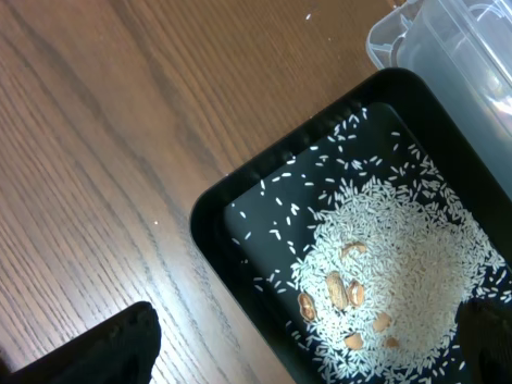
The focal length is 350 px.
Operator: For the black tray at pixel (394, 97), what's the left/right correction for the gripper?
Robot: 6.7 centimeters to the right, approximately.
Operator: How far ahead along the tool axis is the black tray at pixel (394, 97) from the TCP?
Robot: Approximately 20.4 centimeters.
